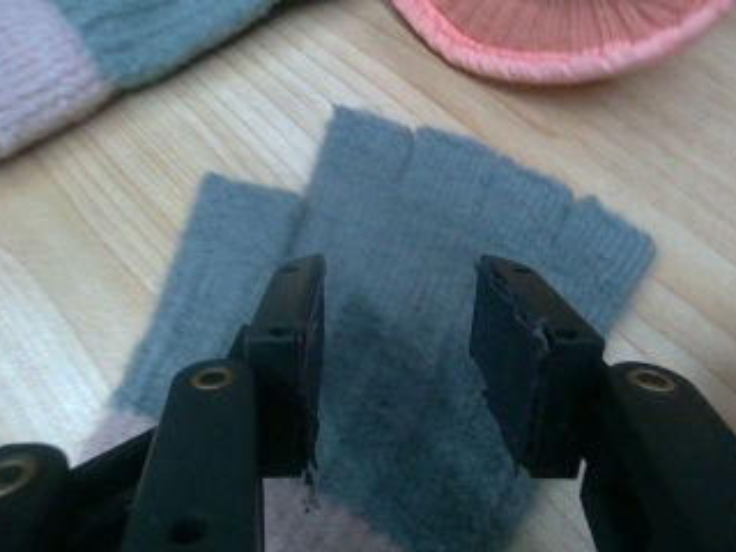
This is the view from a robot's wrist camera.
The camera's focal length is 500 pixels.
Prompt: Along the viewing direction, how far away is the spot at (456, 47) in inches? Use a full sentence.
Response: The spot at (456, 47) has a depth from the camera of 6 in.

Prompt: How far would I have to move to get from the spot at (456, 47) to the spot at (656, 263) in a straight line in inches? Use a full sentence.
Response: As the crow flies, the spot at (456, 47) to the spot at (656, 263) is 3 in.

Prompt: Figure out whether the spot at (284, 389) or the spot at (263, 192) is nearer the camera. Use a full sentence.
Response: Of the two, the spot at (263, 192) and the spot at (284, 389), the one nearest the camera is the spot at (284, 389).

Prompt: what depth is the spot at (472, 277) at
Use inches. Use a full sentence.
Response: The camera is separated from the spot at (472, 277) by 5 in.

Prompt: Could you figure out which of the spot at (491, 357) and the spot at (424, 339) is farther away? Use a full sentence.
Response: Out of the spot at (491, 357) and the spot at (424, 339), the one further from the camera is the spot at (424, 339).

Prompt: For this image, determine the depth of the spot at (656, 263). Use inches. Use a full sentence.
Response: The spot at (656, 263) lies at roughly 5 in from the camera.

